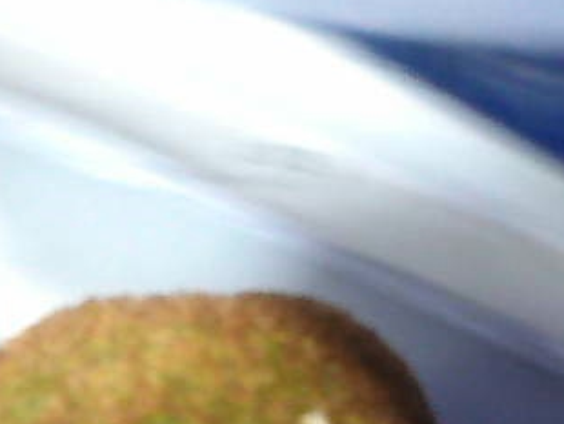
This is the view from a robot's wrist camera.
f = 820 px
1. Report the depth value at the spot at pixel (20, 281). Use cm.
16.3 cm
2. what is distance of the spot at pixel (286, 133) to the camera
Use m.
0.164 m
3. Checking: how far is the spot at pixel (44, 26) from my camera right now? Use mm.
198 mm
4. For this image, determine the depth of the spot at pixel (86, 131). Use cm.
18.1 cm
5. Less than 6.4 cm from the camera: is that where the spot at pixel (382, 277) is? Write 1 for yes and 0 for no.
0
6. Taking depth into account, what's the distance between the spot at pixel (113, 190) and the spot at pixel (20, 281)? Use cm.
2.5 cm
